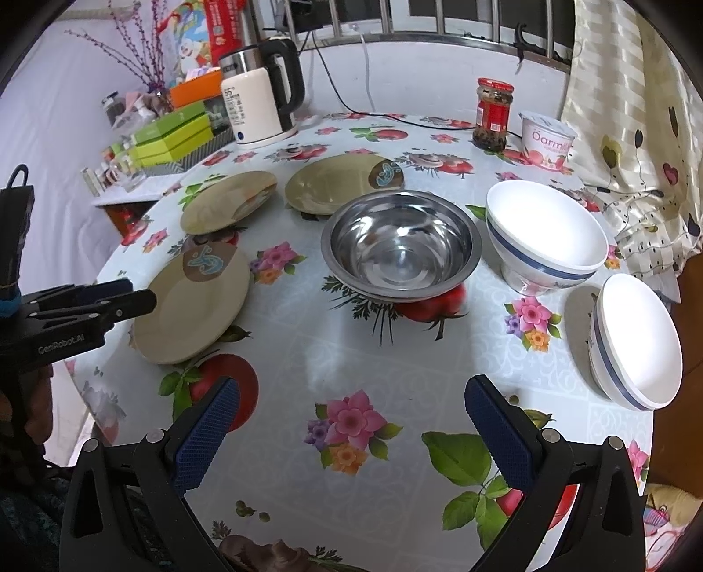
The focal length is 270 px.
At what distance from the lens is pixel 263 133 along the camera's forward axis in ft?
1.54

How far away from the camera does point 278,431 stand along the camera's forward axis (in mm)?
165

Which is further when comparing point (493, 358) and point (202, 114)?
point (202, 114)

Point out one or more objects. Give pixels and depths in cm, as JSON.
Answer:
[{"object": "steel bowl", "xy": [400, 251], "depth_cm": 24.9}]

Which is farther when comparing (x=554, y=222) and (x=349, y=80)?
(x=349, y=80)

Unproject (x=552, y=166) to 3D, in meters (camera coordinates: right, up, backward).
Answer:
(0.361, 0.237, -0.342)

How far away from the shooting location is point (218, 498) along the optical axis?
0.14 metres

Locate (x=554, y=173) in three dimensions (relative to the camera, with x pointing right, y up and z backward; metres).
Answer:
(0.363, 0.224, -0.341)

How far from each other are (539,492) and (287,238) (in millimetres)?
290

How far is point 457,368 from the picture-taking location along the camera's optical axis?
0.18 meters

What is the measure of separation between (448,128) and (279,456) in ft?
1.99

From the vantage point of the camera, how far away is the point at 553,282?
150mm

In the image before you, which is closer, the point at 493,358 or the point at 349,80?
the point at 493,358

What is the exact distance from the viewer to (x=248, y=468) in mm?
149

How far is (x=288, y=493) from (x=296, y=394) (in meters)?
0.07

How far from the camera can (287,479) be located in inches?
5.68

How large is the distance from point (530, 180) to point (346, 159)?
0.945 feet

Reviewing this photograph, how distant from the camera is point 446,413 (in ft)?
0.52
